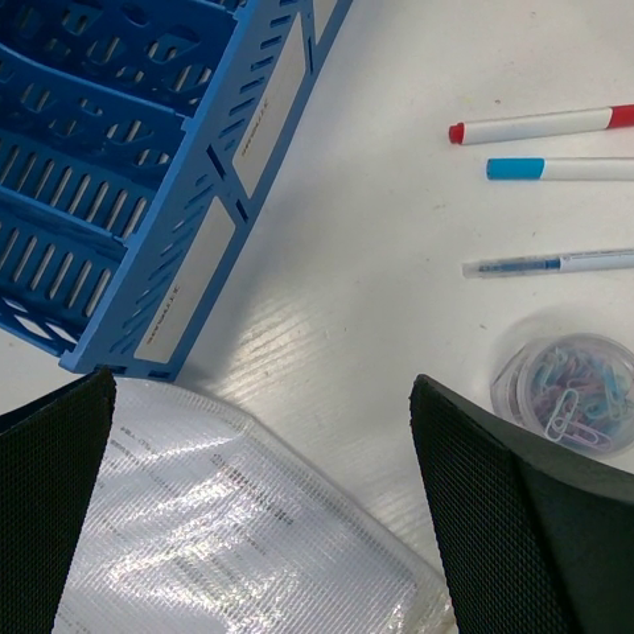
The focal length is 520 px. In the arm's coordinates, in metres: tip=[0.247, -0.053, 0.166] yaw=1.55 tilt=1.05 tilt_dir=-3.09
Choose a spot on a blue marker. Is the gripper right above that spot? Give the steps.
Blue marker: pixel (632, 258)
Going straight down, the gripper lands at: (304, 393)
Error right in the picture ≈ 0.186 m
Error up in the picture ≈ 0.077 m
Picture right, in the arm's axes = (cos(yaw), sin(yaw)) = (cos(1.55), sin(1.55)) = (0.021, 1.000)
Picture up, in the arm's axes = (-sin(yaw), cos(yaw)) = (-1.000, 0.021)
Move = error right × picture right + error up × picture up = 0.186 × (0.021, 1.000) + 0.077 × (-1.000, 0.021) = (-0.073, 0.188) m
Goal = tip + move = (0.247, -0.053) + (-0.073, 0.188) = (0.174, 0.135) m
Length of the move = √((-0.073)² + 0.188²) = 0.202 m
Lined up (within 0.02 m)? 0.202 ≥ 0.02, so no
